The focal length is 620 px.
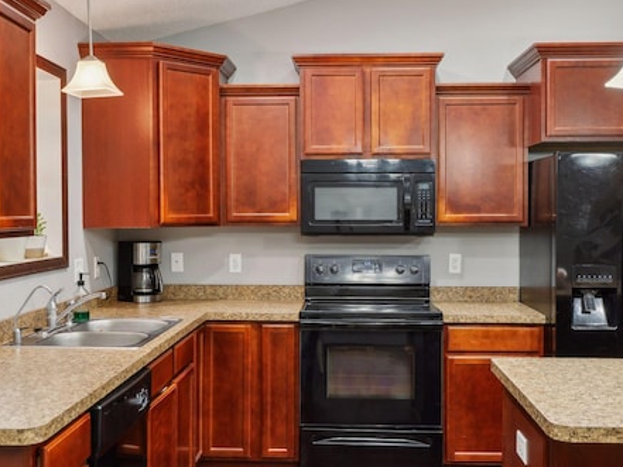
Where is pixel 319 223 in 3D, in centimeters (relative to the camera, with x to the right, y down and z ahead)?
(5, -5, 337)

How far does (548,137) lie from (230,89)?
5.62 ft

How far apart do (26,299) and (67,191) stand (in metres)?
0.62

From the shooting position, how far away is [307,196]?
3355mm

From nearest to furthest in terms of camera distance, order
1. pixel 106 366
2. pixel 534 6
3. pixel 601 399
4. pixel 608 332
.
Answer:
pixel 601 399, pixel 106 366, pixel 608 332, pixel 534 6

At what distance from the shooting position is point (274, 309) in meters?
3.31

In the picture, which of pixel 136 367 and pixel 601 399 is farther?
pixel 136 367

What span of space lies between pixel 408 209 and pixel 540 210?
68cm

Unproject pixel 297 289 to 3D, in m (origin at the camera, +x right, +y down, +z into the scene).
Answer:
(-0.09, 0.34, 3.71)

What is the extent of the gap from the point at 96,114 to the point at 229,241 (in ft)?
3.53

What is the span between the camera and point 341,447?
314 cm

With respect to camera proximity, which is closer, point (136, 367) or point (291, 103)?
point (136, 367)

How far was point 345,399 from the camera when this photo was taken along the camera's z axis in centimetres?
315

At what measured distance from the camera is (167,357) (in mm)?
2559

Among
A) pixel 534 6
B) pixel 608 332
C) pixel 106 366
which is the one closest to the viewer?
pixel 106 366

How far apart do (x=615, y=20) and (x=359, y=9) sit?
1490 millimetres

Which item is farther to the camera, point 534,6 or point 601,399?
point 534,6

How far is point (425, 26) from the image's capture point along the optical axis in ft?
12.0

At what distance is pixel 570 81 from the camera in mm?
3147

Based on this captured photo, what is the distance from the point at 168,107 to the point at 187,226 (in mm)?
636

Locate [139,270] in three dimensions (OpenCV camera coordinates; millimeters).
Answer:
(-971, 206, 3474)

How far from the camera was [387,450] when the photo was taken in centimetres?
312

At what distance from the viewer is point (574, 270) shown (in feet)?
9.84
